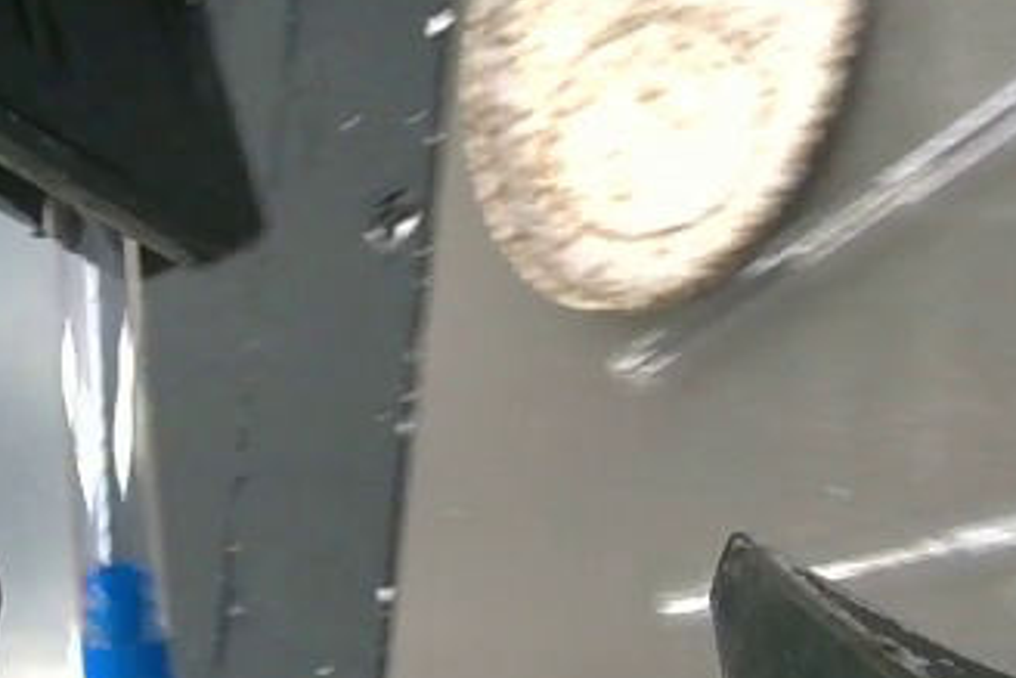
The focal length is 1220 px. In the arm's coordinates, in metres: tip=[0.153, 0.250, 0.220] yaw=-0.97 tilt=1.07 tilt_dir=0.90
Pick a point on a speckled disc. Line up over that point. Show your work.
Speckled disc: pixel (667, 20)
Going straight down, the gripper lands at: (721, 573)
Gap right in the picture ≈ -0.009 m
Gap up in the picture ≈ 0.160 m
Picture right, in the arm's axes = (cos(yaw), sin(yaw)) = (cos(-0.97), sin(-0.97)) = (0.565, -0.825)
Picture up, in the arm's axes = (-sin(yaw), cos(yaw)) = (0.825, 0.565)
Move = gap right × picture right + gap up × picture up = -0.009 × (0.565, -0.825) + 0.160 × (0.825, 0.565) = (0.127, 0.098) m
New position = tip + move = (0.153, 0.250) + (0.127, 0.098) = (0.280, 0.348) m
Distance to move = √(0.127² + 0.098²) = 0.160 m
Already lined up (within 0.02 m)? 0.160 ≥ 0.02, so no
